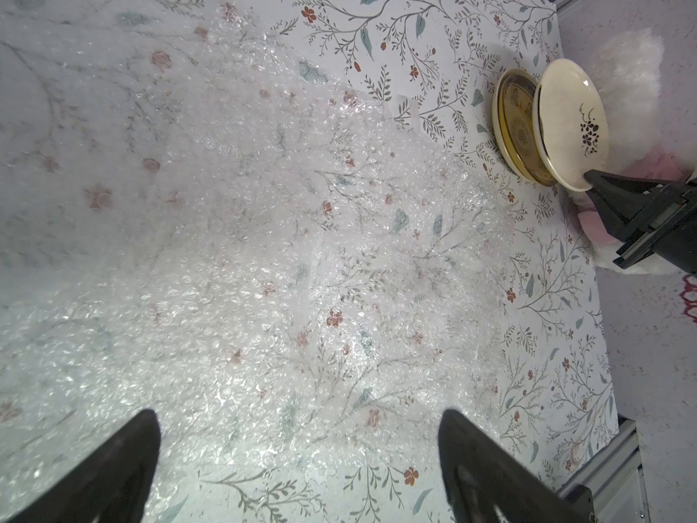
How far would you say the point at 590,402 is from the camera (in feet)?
1.69

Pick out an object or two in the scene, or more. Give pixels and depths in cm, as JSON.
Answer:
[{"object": "bubble wrap", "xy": [267, 249], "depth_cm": 22.3}]

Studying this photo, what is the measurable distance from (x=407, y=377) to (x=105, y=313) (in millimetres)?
258

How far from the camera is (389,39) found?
0.32m

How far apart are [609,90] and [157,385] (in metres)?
0.63

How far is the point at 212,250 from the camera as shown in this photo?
0.20 metres

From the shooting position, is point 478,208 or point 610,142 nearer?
point 478,208

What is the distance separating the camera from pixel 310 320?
24.2 cm

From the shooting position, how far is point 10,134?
0.14 metres

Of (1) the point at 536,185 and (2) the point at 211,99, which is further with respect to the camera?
(1) the point at 536,185

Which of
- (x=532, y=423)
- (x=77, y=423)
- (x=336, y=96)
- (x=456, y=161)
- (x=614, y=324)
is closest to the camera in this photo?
(x=77, y=423)

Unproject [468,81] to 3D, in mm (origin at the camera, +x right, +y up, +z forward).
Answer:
(146, 211, 393)

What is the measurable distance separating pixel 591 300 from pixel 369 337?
459 millimetres

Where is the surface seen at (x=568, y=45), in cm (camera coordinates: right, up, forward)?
(40.0, 37.5, 61.0)

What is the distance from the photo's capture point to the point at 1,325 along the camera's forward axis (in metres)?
0.13

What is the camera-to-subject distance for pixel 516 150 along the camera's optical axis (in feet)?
1.35

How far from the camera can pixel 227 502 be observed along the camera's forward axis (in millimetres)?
194

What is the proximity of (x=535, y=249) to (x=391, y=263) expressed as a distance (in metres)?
0.27
